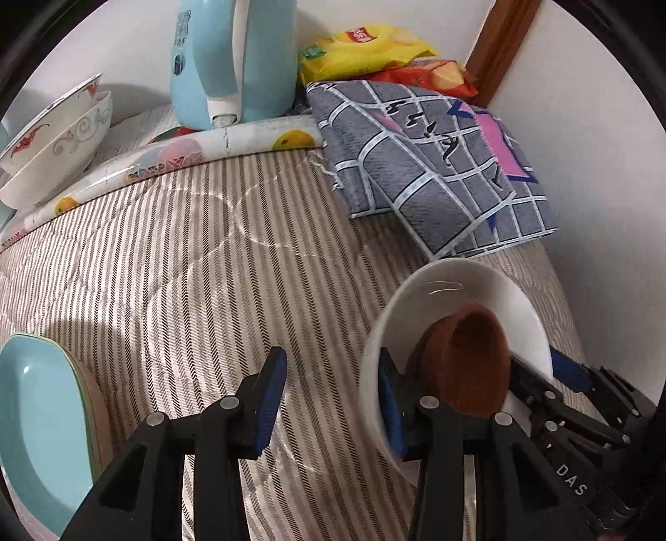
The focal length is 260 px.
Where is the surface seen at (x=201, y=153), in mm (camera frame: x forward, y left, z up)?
(177, 109, 117)

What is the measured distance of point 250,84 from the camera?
16.9 cm

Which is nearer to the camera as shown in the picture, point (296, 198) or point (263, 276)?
point (263, 276)

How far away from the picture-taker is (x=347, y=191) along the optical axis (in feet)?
0.597

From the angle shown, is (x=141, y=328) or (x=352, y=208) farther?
(x=352, y=208)

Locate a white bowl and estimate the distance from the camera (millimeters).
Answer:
(458,283), 127 millimeters

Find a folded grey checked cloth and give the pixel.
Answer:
(437, 167)

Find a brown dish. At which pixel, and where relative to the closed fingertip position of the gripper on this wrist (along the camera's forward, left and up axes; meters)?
[470, 358], offset (-0.009, -0.078, -0.003)

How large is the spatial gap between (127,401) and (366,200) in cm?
21.7

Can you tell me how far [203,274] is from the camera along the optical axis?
0.509ft

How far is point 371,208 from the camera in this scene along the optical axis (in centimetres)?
18.4

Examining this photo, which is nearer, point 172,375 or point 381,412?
point 381,412

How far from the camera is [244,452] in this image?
6.1 centimetres

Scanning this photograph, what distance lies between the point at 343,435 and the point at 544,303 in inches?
9.68

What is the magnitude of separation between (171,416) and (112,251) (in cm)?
13.5

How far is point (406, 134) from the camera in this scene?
176 mm

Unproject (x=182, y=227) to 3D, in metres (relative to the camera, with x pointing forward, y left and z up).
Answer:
(0.166, 0.110, 0.047)

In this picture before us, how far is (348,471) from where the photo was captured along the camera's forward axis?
0.120m

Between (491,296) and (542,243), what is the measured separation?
0.230m

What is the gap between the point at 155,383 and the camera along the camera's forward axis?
121 mm

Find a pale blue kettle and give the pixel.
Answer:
(225,58)
